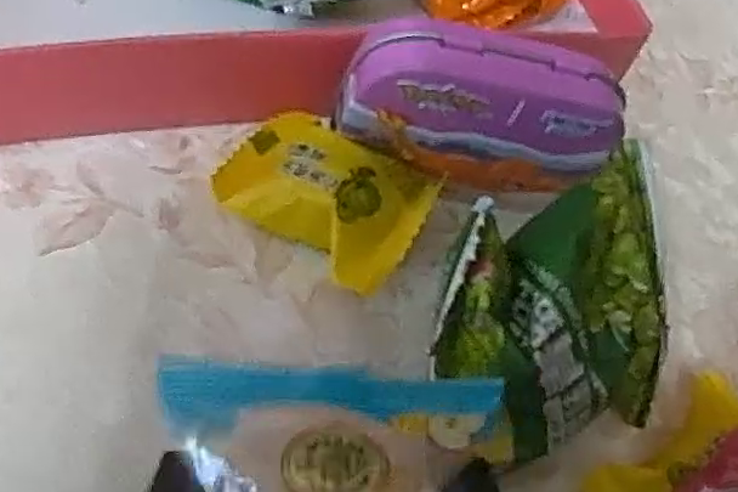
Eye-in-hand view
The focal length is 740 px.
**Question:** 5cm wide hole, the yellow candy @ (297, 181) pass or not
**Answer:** Yep.

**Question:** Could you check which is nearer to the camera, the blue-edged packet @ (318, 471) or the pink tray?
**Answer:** blue-edged packet

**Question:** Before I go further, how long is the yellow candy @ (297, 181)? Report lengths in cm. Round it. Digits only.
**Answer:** 4

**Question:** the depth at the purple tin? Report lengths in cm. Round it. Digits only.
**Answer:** 14

